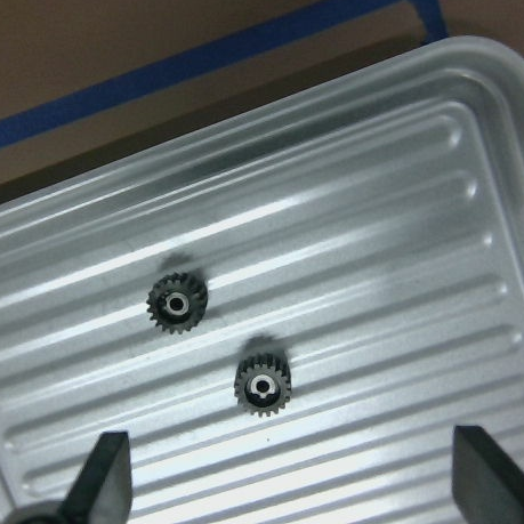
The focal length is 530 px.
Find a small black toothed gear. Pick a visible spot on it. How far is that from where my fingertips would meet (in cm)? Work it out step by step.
Where the fingertips would meet: pixel (287, 441), depth ≈ 16.0 cm
Small black toothed gear: pixel (263, 384), depth ≈ 19.7 cm
Ahead = object depth − fingertip depth = 19.7 − 16.0 = 3.7 cm
Right of the fingertips ≈ -0.7 cm
Down from the fingertips ≈ -0.8 cm
Straight-line distance = √(ahead² + right² + down²) = √(3.7² + (-0.7)² + (-0.8)²) = 3.8 cm
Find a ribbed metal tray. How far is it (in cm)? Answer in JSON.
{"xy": [377, 224], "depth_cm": 19.4}
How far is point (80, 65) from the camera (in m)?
0.196
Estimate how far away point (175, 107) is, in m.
0.196
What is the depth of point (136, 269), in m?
0.202
